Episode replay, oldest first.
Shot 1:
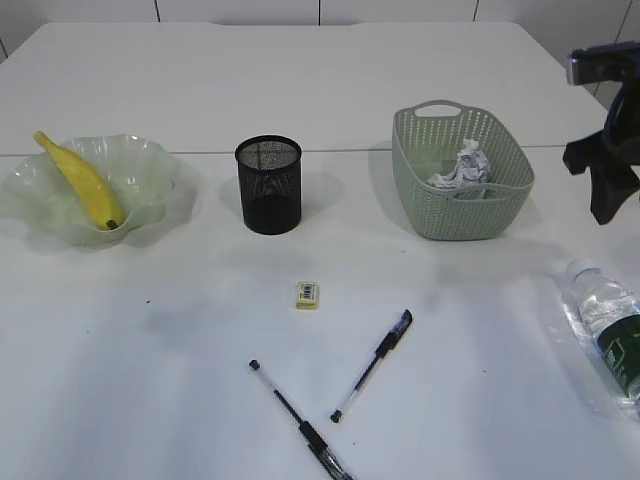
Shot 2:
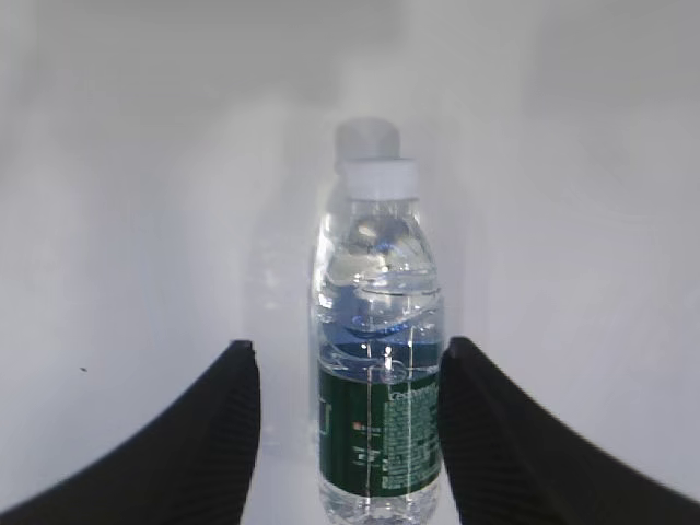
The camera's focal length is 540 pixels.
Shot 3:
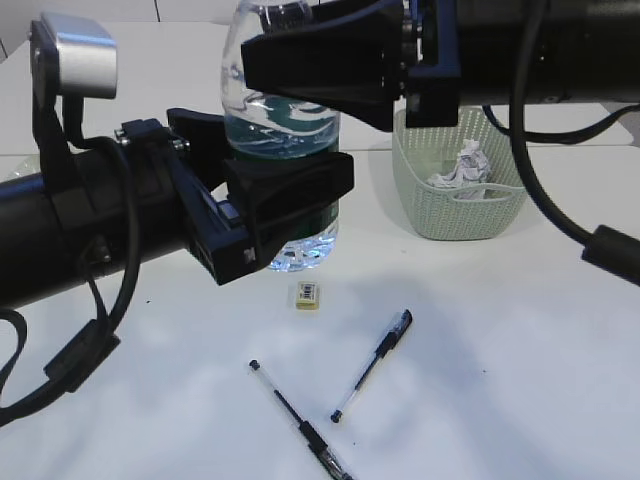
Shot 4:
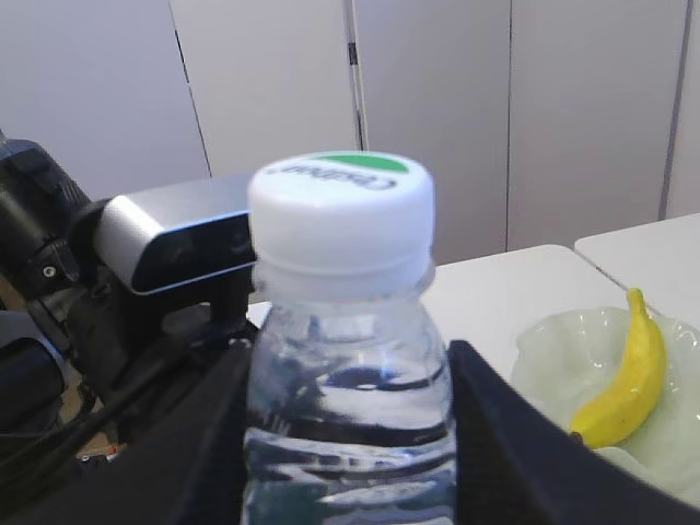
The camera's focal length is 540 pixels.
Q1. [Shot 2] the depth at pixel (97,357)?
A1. Approx. 11 inches.

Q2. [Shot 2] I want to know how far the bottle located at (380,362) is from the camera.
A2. Approx. 9 inches.

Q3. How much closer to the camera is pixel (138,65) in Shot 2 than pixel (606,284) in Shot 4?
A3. 19 inches.

